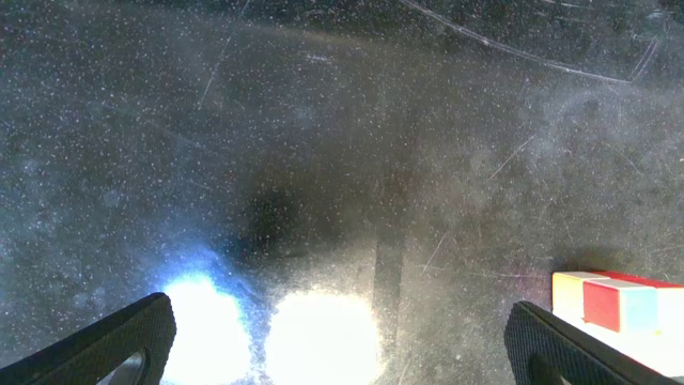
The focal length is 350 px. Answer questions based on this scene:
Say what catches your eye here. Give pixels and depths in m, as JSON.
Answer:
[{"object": "coloured cube", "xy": [619, 305], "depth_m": 0.196}]

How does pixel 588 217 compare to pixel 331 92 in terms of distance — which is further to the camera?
pixel 588 217

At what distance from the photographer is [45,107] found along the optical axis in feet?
0.617

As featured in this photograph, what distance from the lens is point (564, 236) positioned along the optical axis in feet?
0.803

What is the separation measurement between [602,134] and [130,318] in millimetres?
300

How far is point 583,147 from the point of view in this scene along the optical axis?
24.7 cm

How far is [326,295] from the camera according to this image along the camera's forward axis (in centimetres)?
21.5

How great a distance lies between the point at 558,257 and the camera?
0.799 ft

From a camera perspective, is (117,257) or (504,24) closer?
(117,257)

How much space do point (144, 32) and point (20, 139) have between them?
0.088 m

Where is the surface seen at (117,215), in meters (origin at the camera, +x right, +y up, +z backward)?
(-0.126, -0.011, -0.194)

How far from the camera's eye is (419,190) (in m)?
0.227

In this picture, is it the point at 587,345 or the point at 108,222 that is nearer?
the point at 587,345

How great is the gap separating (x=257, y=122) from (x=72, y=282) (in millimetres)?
136

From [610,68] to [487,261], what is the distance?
168mm

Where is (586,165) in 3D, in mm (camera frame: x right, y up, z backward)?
(175, 22, -248)

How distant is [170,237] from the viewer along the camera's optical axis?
200 millimetres

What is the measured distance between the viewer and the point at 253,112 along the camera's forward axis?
0.208 m
